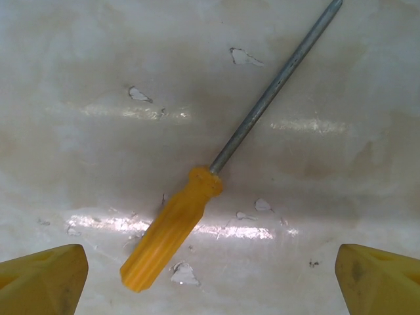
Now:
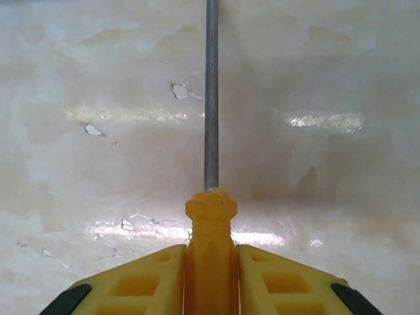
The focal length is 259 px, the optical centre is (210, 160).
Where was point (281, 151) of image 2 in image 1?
[340, 125]
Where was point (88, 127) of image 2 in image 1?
[132, 91]
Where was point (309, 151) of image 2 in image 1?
[367, 126]
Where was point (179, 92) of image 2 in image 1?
[238, 57]
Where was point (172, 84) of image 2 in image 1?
[232, 49]
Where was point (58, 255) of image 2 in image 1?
[85, 234]
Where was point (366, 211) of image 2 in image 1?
[418, 189]
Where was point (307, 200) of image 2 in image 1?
[361, 176]
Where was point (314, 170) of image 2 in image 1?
[371, 146]
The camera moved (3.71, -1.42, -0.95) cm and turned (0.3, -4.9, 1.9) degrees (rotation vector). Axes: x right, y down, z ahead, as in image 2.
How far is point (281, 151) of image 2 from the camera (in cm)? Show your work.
Match in image 1: (340, 125)
Lens distortion: small
Without the rotation = (340, 125) rotated by (-0.3, 4.9, -1.9) degrees = (368, 120)
Shift in x = 368 − 281 = 87 px
Pixels from centre = 368 − 210 = 158 px
Depth = (focal length × move right − pixels from centre × move ahead) / shift = (259 × 3.71 − 158 × (-0.95)) / 87 = (960.89 − (-150.1)) / 87 = 1110.99 / 87 = 12.8 cm
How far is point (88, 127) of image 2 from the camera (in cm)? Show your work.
Match in image 1: (132, 91)
Lens distortion: small
Without the rotation = (132, 91) rotated by (-0.3, 4.9, -1.9) degrees = (154, 96)
Shift in x = 154 − 88 = 66 px
Pixels from centre = 154 − 210 = -56 px
Depth = (focal length × move right − pixels from centre × move ahead) / shift = (259 × 3.71 − (-56) × (-0.95)) / 66 = (960.89 − 53.2) / 66 = 907.69 / 66 = 13.8 cm
